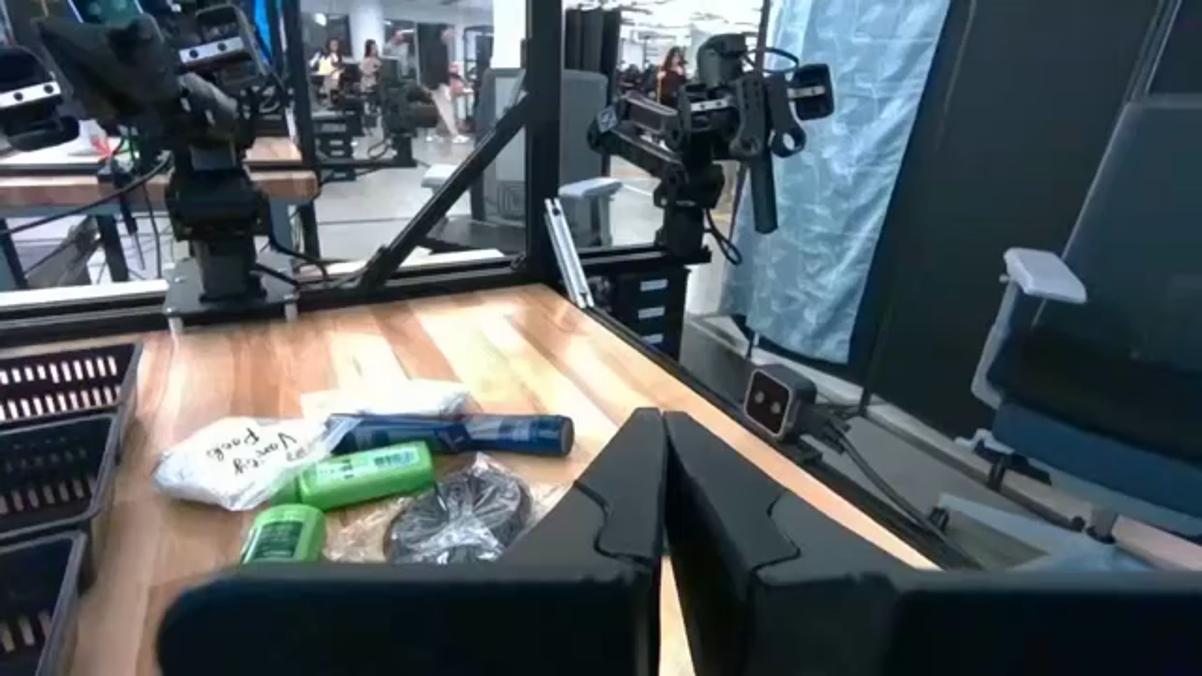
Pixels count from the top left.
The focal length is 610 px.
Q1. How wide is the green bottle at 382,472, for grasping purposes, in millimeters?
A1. ~32 mm

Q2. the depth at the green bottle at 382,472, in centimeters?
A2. ~38.8 cm

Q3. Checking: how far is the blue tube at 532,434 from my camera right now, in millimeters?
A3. ~442 mm

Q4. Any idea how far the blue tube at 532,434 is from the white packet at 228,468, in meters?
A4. ~0.195 m

